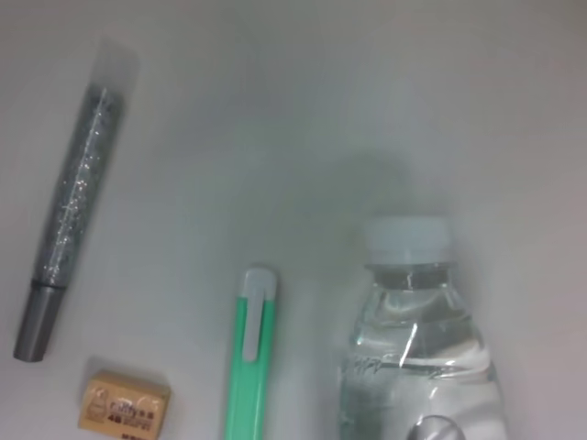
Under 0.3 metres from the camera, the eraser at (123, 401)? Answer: Yep.
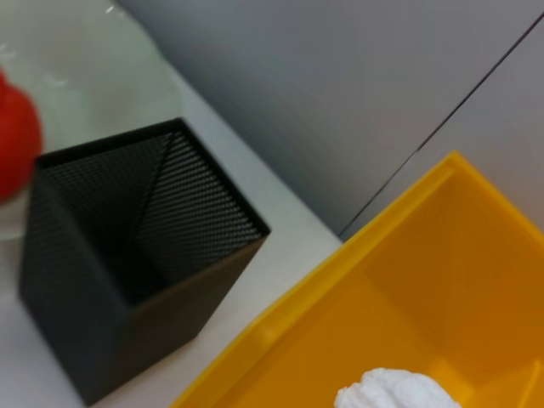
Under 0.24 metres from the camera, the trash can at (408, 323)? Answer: Nope.
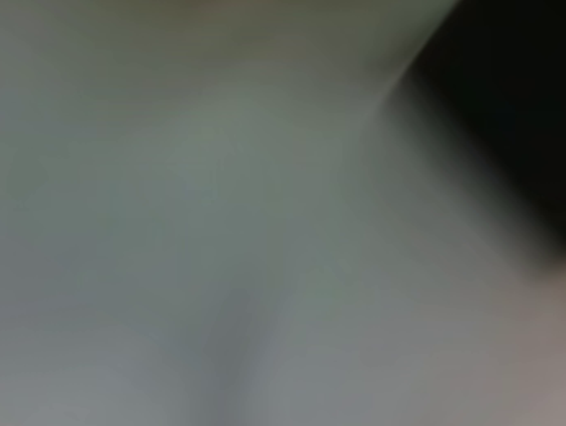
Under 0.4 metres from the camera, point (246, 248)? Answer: Yep.
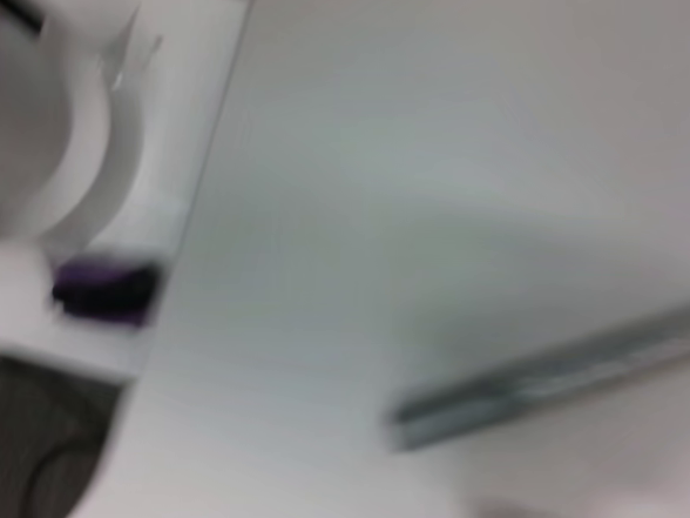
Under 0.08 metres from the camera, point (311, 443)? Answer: Nope.
